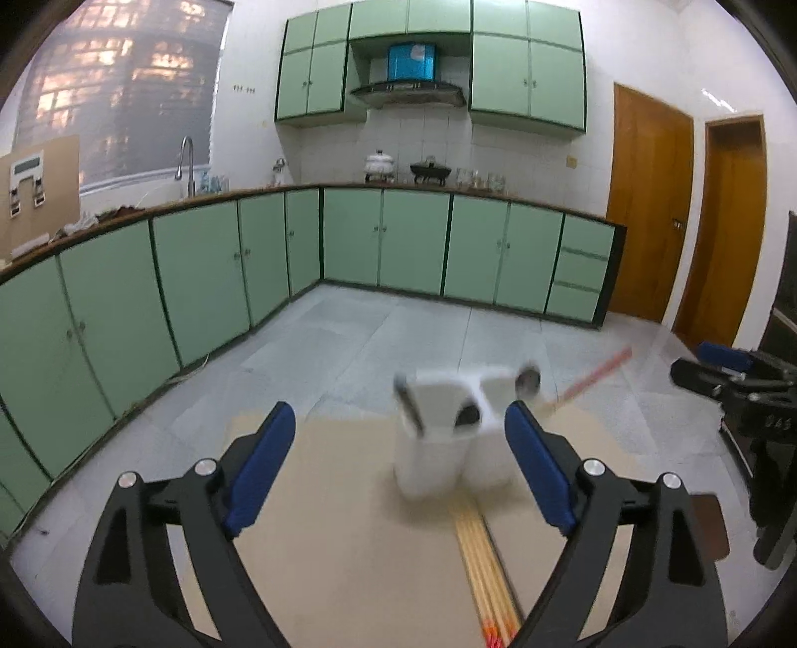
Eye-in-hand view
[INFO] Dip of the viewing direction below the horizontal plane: 27°
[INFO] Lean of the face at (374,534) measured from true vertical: 90°
